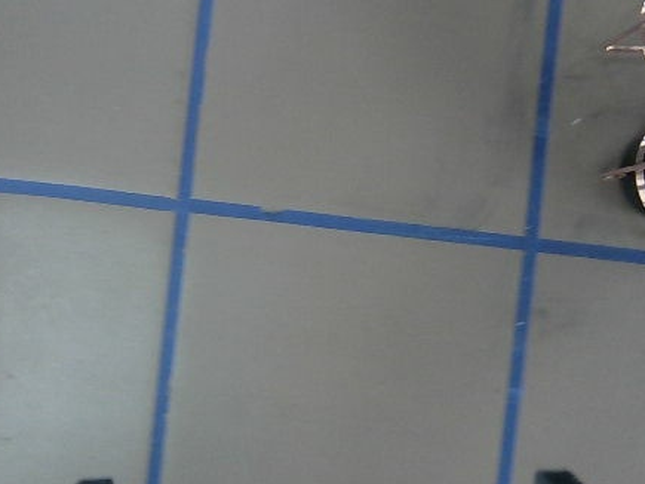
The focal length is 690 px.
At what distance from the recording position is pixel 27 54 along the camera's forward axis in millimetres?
474

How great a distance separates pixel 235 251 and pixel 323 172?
8.4 centimetres

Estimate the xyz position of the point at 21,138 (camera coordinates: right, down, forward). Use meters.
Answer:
(-0.215, -0.074, 0.475)

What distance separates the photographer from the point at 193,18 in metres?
0.479

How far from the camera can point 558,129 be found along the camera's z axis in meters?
0.492

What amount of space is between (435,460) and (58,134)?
35.4 centimetres

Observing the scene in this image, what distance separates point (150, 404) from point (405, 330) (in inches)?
7.43

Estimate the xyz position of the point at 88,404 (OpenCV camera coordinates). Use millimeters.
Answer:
(-167, 116, 481)

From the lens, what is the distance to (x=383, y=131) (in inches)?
19.15

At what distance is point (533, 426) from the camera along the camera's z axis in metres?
0.495

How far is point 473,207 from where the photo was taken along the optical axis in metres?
0.490

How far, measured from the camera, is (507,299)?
0.493m

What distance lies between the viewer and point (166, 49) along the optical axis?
47.8 centimetres

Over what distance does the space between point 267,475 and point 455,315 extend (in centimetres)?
17.5

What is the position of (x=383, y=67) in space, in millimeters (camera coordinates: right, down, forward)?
(43, -123, 485)

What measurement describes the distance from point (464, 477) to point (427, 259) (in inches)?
6.15

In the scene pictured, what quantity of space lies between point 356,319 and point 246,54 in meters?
0.203

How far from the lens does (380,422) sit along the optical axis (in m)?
0.491
